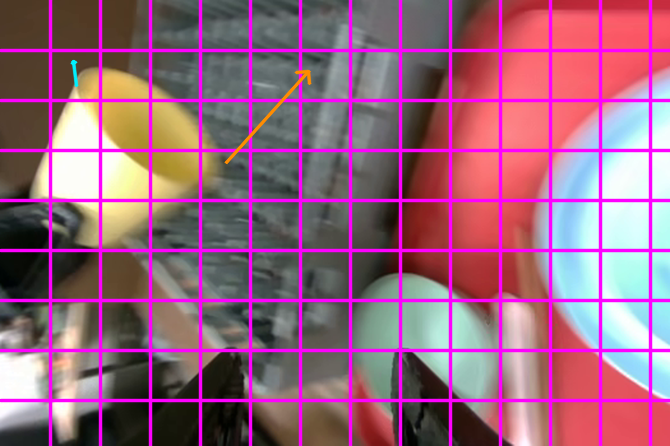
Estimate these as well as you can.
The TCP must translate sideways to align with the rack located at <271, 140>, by 0.059 m left.
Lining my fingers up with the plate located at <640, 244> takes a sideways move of 0.192 m right.
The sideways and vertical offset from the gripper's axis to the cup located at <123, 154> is 0.094 m left and 0.015 m up.
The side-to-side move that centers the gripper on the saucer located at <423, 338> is 0.091 m right.
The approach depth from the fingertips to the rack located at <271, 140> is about 0.430 m.
